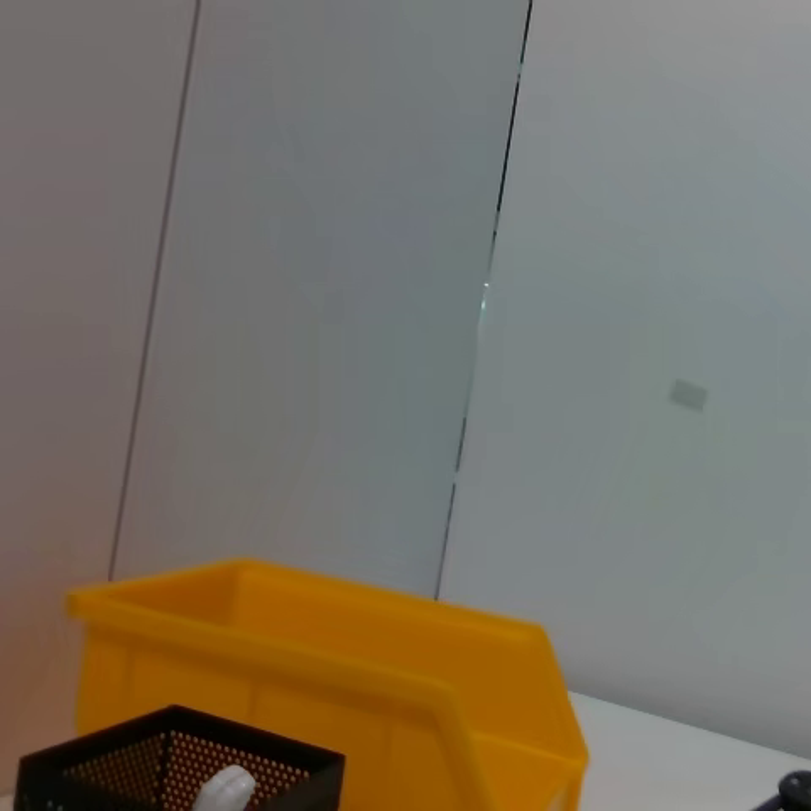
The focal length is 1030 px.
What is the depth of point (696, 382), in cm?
86.8
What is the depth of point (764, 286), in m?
0.853
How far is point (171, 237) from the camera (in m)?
0.567
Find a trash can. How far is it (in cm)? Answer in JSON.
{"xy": [340, 678], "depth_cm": 41.8}
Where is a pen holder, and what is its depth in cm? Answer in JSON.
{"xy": [171, 769], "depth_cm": 36.6}
